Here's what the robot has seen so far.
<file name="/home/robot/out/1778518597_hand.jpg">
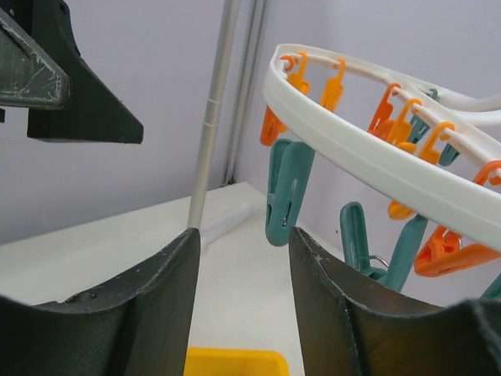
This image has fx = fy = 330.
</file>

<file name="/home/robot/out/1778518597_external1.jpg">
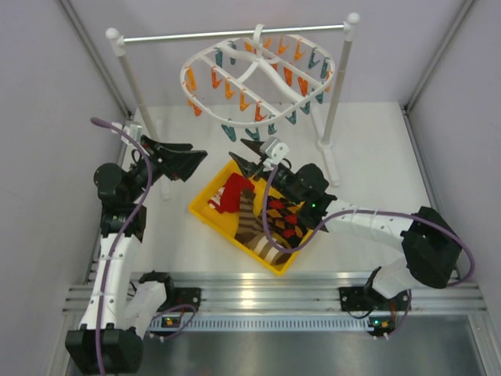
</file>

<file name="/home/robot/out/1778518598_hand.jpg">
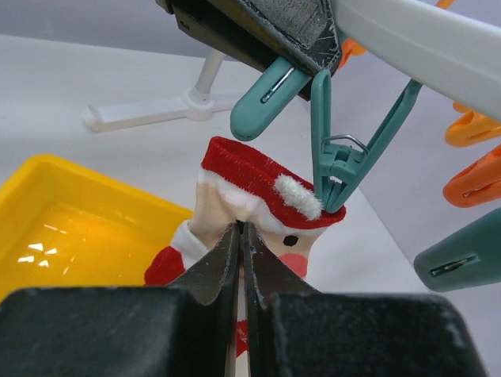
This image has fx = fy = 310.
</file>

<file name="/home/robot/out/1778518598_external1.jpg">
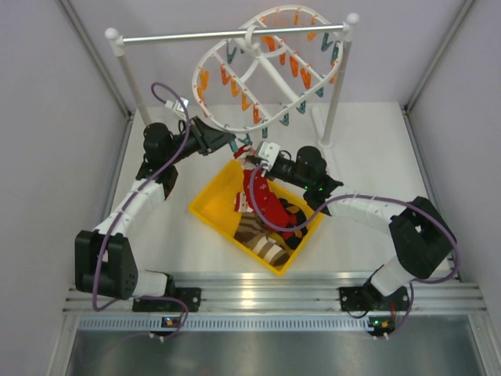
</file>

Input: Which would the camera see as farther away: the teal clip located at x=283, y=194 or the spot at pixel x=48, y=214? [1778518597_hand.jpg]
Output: The spot at pixel x=48, y=214
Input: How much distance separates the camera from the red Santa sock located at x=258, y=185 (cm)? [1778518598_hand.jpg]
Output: 13.2 centimetres
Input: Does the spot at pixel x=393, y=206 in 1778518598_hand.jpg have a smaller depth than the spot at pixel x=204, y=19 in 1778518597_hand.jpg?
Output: Yes
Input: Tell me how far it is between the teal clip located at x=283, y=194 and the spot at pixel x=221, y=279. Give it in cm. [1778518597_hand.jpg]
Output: 43.6 centimetres
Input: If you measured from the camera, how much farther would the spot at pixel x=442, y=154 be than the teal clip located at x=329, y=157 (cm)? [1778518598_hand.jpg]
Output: 35.1 centimetres
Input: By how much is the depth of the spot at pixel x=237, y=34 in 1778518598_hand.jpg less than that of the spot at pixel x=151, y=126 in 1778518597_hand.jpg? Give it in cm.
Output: 55.4 centimetres
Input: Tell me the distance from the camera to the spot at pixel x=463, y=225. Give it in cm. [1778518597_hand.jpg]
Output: 10.1 centimetres
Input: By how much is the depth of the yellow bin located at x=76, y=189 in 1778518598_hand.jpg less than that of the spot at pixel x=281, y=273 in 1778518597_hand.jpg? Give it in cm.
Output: 28.3 centimetres
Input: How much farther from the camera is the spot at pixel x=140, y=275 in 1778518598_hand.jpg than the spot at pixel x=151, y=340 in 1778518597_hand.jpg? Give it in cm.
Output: 26.6 centimetres
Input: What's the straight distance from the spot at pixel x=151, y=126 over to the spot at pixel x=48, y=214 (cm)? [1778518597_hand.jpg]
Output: 26.4 centimetres
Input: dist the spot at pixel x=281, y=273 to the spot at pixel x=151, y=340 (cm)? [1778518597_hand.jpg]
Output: 55.8 centimetres
